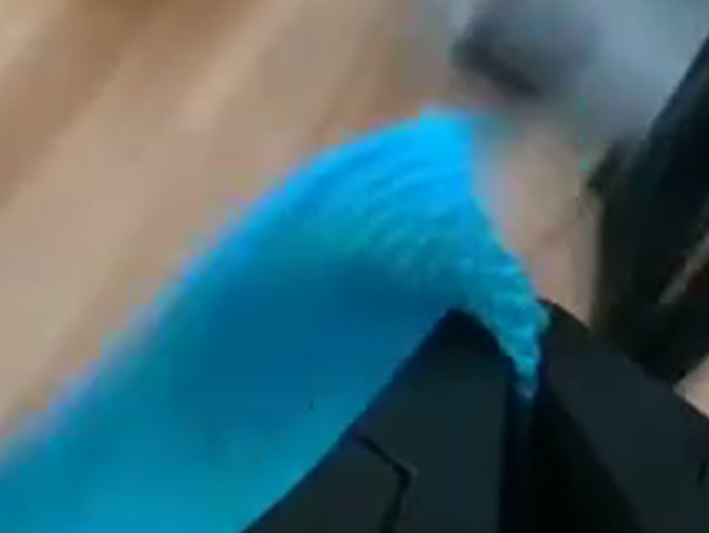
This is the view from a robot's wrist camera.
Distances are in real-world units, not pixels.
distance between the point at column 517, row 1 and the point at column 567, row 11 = 1.0 in
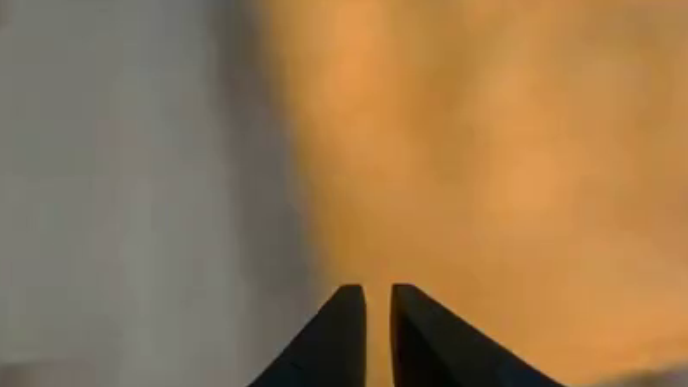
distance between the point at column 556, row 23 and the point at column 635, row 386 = 4.5 in
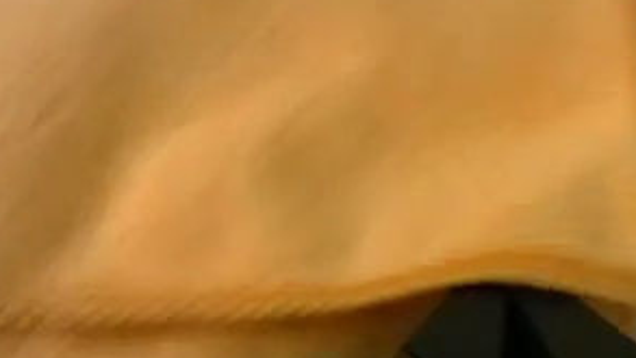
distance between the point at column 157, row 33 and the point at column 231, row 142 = 1.1 in
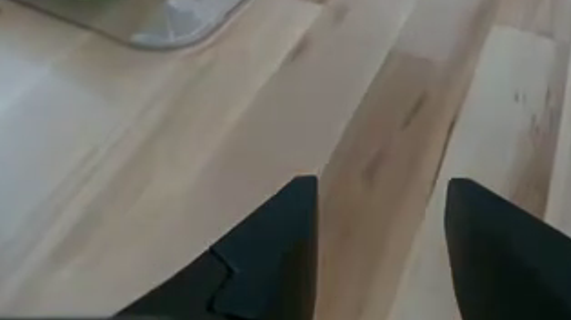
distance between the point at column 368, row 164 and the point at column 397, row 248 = 1.6 in
